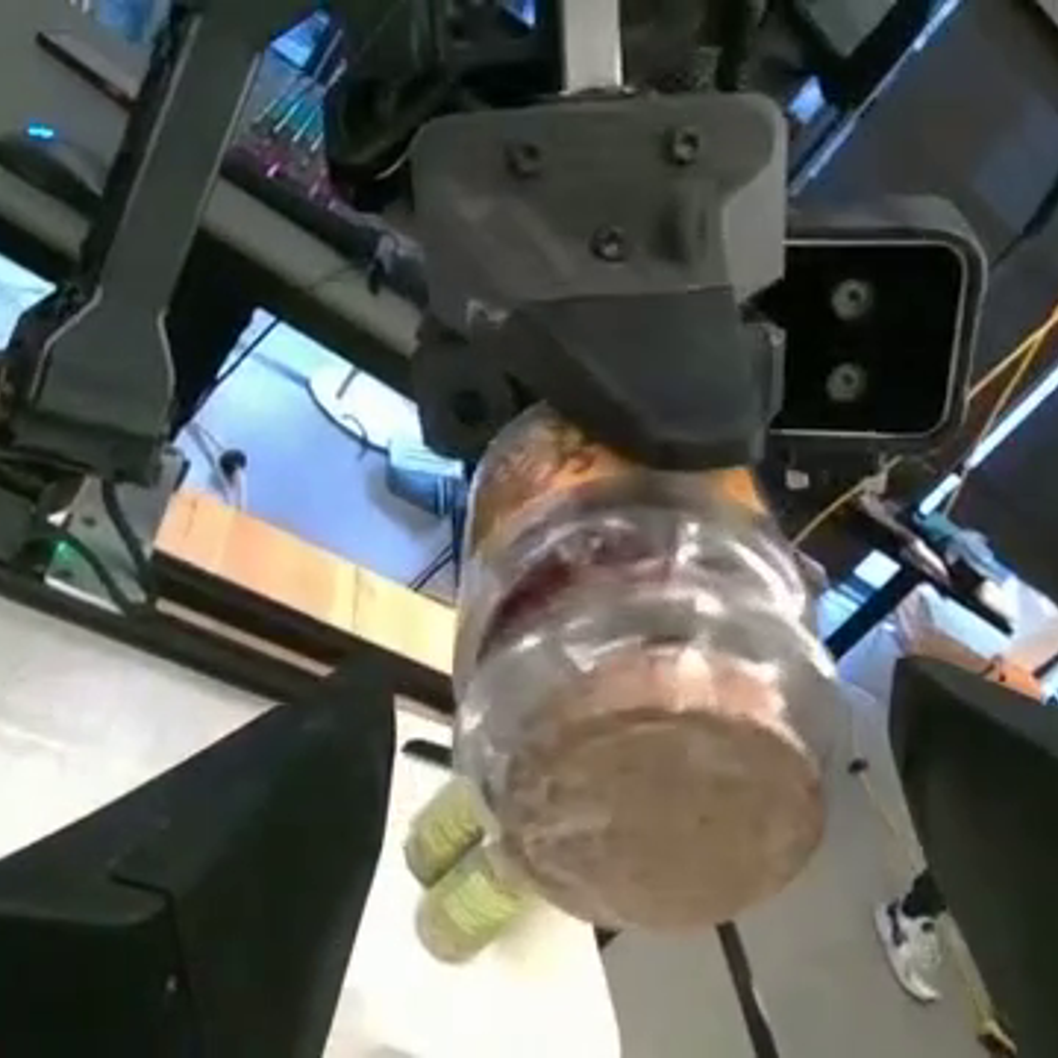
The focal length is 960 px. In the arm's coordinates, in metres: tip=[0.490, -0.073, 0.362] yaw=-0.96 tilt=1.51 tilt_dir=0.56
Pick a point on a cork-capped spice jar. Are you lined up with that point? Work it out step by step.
Cork-capped spice jar: pixel (648, 689)
Spot straight below the gripper: (658, 695)
Offset right in the picture ≈ -0.009 m
Offset up in the picture ≈ -0.017 m
Picture right, in the arm's axes = (cos(yaw), sin(yaw)) = (cos(-0.96), sin(-0.96)) = (0.574, -0.819)
Picture up, in the arm's axes = (-sin(yaw), cos(yaw)) = (0.819, 0.574)
Move = offset right × picture right + offset up × picture up = -0.009 × (0.574, -0.819) + (-0.017) × (0.819, 0.574) = (-0.019, -0.002) m
Goal = tip + move = (0.490, -0.073) + (-0.019, -0.002) = (0.471, -0.075) m
Distance to move = √((-0.019)² + (-0.002)²) = 0.019 m
Lined up (within 0.02 m)? 0.019 < 0.02, so yes
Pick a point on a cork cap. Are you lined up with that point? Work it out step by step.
Cork cap: pixel (659, 812)
Spot straight below the gripper: (658, 695)
Offset right in the picture ≈ -0.001 m
Offset up in the picture ≈ -0.019 m
Picture right, in the arm's axes = (cos(yaw), sin(yaw)) = (cos(-0.96), sin(-0.96)) = (0.574, -0.819)
Picture up, in the arm's axes = (-sin(yaw), cos(yaw)) = (0.819, 0.574)
Move = offset right × picture right + offset up × picture up = -0.001 × (0.574, -0.819) + (-0.019) × (0.819, 0.574) = (-0.016, -0.010) m
Goal = tip + move = (0.490, -0.073) + (-0.016, -0.010) = (0.474, -0.083) m
Distance to move = √((-0.016)² + (-0.010)²) = 0.019 m
Lined up (within 0.02 m)? 0.019 < 0.02, so yes
